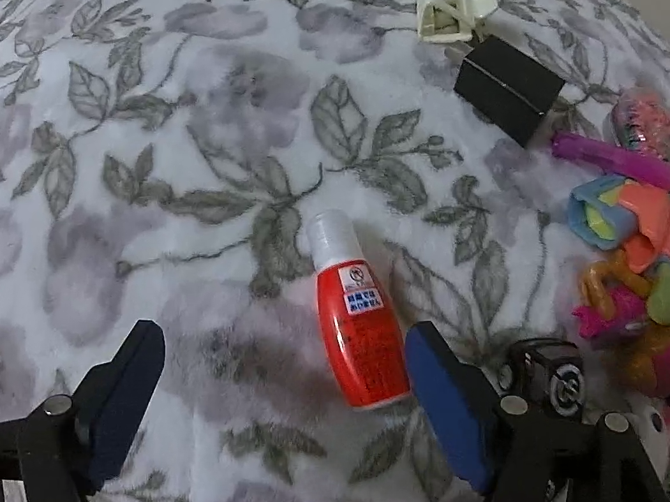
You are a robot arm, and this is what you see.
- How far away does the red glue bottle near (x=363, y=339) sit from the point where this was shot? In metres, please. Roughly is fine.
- 0.13 metres
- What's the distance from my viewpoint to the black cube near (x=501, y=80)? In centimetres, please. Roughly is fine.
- 16 centimetres
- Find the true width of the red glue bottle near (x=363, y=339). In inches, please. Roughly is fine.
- 1 inch
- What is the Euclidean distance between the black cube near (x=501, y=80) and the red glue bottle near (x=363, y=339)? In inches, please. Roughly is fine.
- 6 inches
